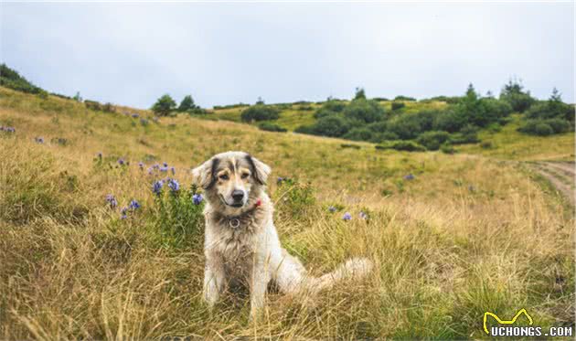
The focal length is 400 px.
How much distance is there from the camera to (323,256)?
196 inches

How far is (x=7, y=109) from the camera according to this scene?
20.8 meters

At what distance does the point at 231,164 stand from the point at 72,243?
175 cm

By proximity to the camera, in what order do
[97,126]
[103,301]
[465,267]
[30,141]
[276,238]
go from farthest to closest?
[97,126]
[30,141]
[465,267]
[276,238]
[103,301]

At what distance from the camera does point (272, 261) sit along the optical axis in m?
3.93

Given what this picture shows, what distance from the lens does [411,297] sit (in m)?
3.78

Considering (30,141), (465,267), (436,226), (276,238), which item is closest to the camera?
(276,238)

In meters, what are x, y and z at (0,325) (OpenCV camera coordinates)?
(-1.85, 1.00, 2.56)

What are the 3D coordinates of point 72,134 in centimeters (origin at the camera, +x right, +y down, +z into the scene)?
(-969, -160, 1791)

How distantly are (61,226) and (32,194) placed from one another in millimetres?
1156

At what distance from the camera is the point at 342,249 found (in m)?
4.83

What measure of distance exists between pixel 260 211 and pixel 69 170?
15.2 feet

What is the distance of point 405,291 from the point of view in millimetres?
3902

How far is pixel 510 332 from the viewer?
3455mm

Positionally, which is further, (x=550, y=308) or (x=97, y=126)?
(x=97, y=126)

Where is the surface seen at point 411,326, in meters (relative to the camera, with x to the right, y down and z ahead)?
(1.04, 1.31, 3.34)

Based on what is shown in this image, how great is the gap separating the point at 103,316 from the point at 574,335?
13.5 feet

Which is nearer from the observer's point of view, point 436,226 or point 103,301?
point 103,301

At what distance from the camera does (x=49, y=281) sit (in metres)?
2.91

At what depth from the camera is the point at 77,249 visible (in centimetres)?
369

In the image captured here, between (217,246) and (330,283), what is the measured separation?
114 cm

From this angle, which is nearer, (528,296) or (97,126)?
(528,296)

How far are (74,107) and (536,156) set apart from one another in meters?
38.2
